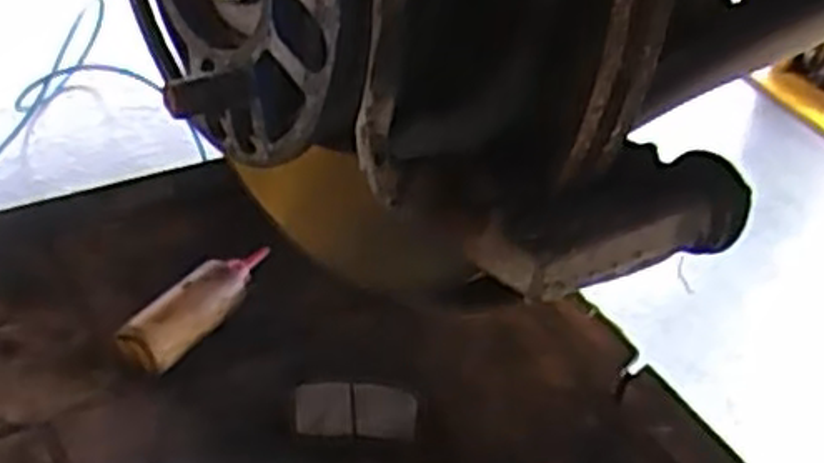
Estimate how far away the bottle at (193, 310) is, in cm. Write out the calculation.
Edges: (131, 363), (265, 246)
True size ≈ 12.9 cm
Size in the image = √((265 − 131)² + (363 − 246)²) = 178 px
Focal length ≈ 1030 px
Depth = focal length × true size ÷ size in the image = 1030 × 12.9 ÷ 178 = 74.6 cm
